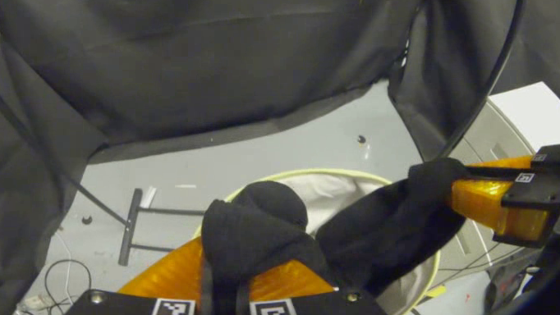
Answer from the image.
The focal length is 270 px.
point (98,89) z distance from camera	77.4 centimetres
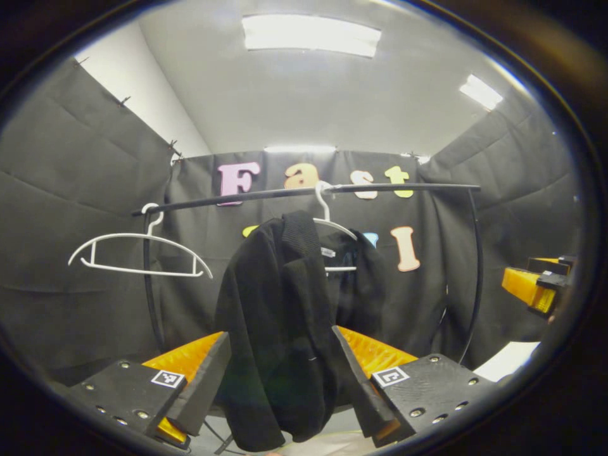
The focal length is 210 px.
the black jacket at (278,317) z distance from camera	26.2 centimetres
